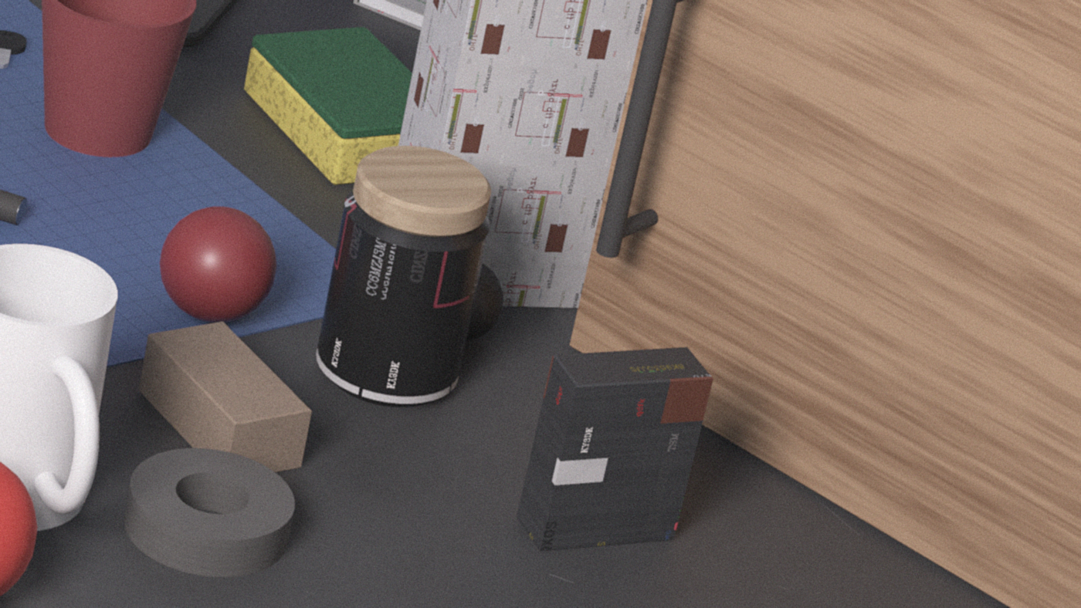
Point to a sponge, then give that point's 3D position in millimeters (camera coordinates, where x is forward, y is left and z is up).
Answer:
(330, 94), at (1972, 107, 107)

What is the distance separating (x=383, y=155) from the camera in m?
1.762

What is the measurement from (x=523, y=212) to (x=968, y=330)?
0.845ft

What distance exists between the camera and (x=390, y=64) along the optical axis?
201.6cm

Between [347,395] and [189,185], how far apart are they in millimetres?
197

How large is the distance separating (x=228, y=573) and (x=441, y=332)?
7.28 inches

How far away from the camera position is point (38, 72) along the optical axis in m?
2.002

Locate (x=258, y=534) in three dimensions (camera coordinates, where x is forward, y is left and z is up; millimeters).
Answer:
(1632, 119, -98)

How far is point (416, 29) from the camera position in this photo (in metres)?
2.136

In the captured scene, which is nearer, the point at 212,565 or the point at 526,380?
the point at 212,565

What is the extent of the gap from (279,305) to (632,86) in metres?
0.203

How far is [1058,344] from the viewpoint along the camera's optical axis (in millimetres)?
1671

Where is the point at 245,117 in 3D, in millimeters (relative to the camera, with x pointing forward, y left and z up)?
(2005, 153, 97)

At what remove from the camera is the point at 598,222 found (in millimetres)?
1823

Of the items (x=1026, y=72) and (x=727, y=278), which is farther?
(x=727, y=278)

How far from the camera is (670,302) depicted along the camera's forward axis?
71.17 inches

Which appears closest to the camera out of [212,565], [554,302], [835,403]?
[212,565]

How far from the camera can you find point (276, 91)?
1.997 meters

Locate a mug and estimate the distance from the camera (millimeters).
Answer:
(52,373), 1596 millimeters
